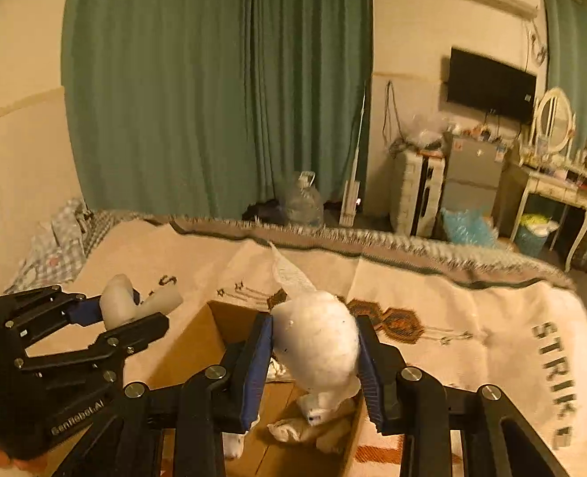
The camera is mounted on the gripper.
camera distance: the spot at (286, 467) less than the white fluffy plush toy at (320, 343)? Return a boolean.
false
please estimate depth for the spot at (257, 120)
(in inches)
approx. 77.8 inches
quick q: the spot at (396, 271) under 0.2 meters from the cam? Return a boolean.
false
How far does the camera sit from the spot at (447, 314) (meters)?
approx. 0.399 meters
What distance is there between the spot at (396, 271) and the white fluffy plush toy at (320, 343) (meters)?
approx. 0.447 meters
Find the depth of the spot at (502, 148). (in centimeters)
approx. 127.7 centimeters
